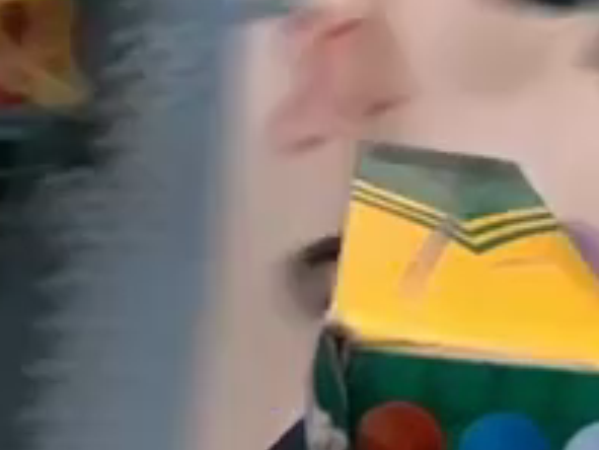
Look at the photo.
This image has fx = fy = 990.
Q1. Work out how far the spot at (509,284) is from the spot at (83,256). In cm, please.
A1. roughly 27.3 cm

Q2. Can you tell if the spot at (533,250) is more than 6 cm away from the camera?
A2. yes

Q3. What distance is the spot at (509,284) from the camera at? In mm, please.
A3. Its depth is about 88 mm.

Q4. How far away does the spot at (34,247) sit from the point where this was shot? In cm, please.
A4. Maybe 31.5 cm.

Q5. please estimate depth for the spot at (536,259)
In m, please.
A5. Somewhere near 0.095 m.

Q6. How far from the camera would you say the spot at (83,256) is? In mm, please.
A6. Somewhere near 345 mm.

